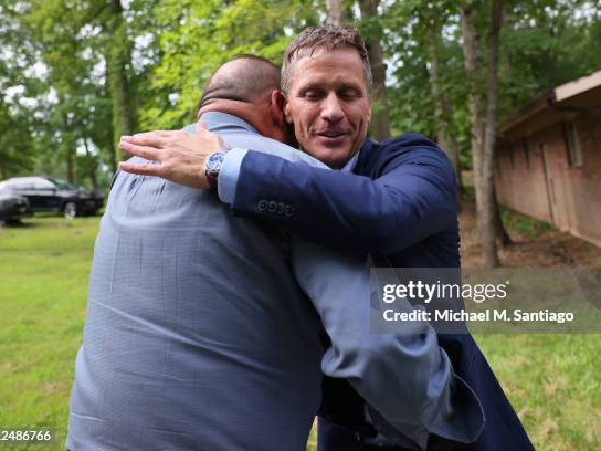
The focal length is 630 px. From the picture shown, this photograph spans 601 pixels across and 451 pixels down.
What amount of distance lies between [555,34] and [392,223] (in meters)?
29.8

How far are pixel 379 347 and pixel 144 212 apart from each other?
0.61m

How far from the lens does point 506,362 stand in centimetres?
600

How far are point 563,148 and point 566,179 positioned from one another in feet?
2.49

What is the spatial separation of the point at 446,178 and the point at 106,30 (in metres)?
20.2

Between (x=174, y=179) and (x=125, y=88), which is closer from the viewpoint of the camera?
(x=174, y=179)

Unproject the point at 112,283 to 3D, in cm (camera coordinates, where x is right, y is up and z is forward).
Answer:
(-43, -13, 146)

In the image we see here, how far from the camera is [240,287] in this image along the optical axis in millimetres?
1342

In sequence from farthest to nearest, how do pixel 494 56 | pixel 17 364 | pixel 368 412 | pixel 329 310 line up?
pixel 494 56 > pixel 17 364 > pixel 368 412 > pixel 329 310

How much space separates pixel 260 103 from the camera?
1712 mm

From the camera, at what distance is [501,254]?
42.6 feet

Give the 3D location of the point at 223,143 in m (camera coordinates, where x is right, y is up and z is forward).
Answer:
(-0.18, 0.19, 1.48)

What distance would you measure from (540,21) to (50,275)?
10496 millimetres

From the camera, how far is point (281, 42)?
9325 mm

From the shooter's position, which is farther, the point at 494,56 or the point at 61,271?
the point at 61,271

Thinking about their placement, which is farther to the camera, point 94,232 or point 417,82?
point 94,232

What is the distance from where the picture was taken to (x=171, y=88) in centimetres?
1273

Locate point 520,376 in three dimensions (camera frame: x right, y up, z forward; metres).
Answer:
(1.96, -1.34, 5.60)

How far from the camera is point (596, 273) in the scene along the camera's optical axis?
9.52 m

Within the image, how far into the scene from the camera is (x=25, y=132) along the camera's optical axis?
120 feet

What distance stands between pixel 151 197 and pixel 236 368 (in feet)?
1.44

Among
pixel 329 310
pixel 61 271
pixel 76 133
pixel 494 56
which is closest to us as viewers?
pixel 329 310

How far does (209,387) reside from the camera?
1.32m
